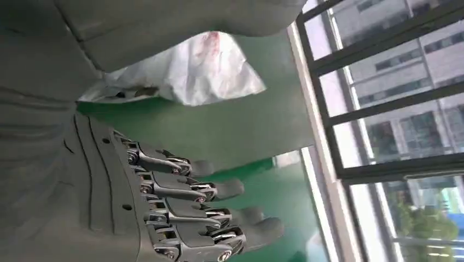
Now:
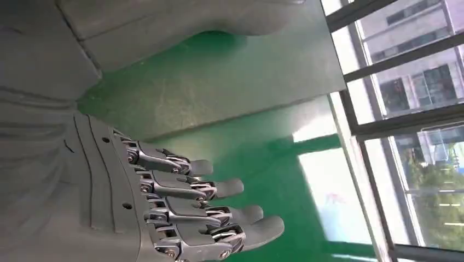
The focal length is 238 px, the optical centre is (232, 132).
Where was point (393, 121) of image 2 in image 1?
[379, 168]
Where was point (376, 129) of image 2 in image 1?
[363, 174]
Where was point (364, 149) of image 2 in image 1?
[349, 194]
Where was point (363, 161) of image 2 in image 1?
[350, 204]
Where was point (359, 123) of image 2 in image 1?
[344, 166]
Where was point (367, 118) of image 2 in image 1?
[354, 161]
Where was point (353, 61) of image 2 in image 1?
[340, 105]
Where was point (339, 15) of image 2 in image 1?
[329, 58]
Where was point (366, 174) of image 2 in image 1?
[353, 219]
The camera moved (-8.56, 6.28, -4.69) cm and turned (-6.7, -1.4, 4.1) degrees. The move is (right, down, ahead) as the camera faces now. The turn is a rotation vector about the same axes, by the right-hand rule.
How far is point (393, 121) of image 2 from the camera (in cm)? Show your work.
In image 1: (379, 168)
Lens distortion: small
Without the rotation = (379, 168) rotated by (6.7, 1.4, -4.1) degrees = (387, 129)
Parallax in y = 129 - 121 = 8 px, too small to triangulate
Depth ≈ 242.8 cm
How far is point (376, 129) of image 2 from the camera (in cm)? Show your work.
In image 1: (363, 174)
Lens distortion: small
Without the rotation = (363, 174) rotated by (6.7, 1.4, -4.1) degrees = (371, 137)
Parallax in y = 137 - 129 = 8 px, too small to triangulate
Depth ≈ 254.3 cm
